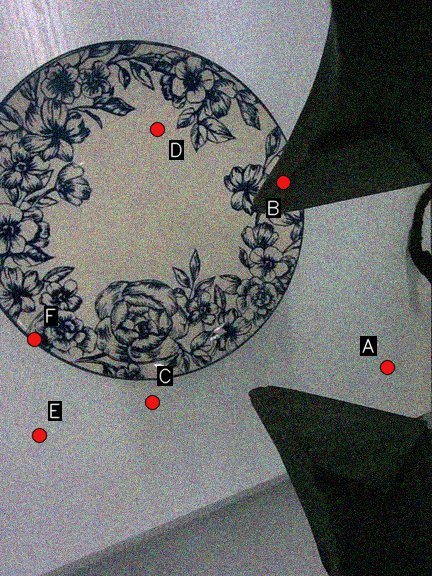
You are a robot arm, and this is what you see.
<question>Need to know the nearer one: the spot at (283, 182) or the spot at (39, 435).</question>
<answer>It's the spot at (283, 182).</answer>
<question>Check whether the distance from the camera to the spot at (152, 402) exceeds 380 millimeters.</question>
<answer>no</answer>
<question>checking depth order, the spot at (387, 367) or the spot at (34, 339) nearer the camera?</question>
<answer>That's the spot at (34, 339).</answer>
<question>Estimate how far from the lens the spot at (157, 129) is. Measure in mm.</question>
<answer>The depth is 237 millimeters.</answer>
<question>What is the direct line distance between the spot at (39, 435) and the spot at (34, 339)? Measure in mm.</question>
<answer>The distance is about 76 millimeters.</answer>
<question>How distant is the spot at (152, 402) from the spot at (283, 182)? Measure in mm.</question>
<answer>Looks like 222 millimeters.</answer>
